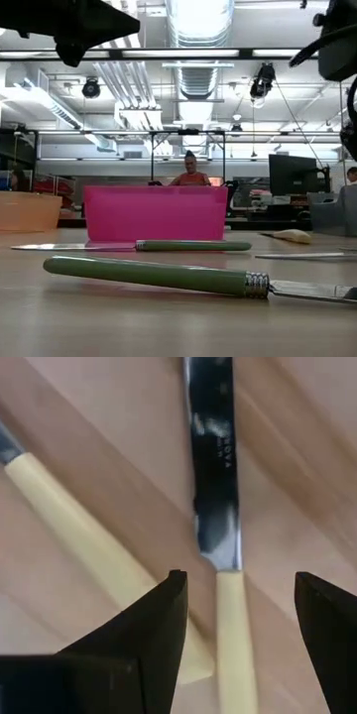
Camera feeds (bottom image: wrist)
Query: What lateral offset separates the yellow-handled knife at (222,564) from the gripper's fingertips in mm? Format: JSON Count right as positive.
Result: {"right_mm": -9}
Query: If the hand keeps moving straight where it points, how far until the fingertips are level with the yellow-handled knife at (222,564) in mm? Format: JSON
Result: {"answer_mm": 17}
